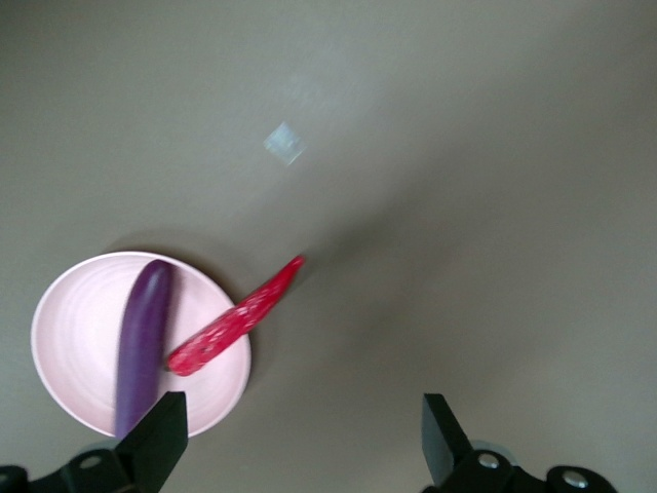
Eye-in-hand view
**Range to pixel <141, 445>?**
11.4 centimetres.

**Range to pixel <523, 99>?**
34.6 centimetres.

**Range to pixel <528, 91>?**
34.4 centimetres.

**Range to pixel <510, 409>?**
42.6 centimetres.

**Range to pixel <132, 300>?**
34.6 centimetres.

